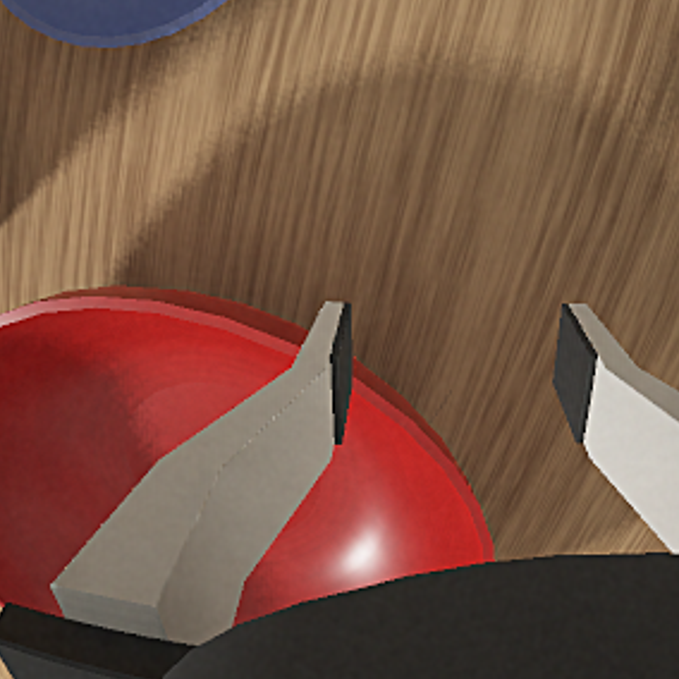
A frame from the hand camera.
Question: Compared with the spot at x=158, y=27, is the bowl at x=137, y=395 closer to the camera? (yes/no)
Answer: no

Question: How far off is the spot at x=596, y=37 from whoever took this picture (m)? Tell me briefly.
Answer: The spot at x=596, y=37 sits 0.151m from the camera.

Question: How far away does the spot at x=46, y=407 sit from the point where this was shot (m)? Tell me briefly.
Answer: The camera is separated from the spot at x=46, y=407 by 0.210m.

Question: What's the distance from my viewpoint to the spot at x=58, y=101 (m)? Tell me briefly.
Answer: Seen from the camera, the spot at x=58, y=101 lies at a depth of 0.174m.

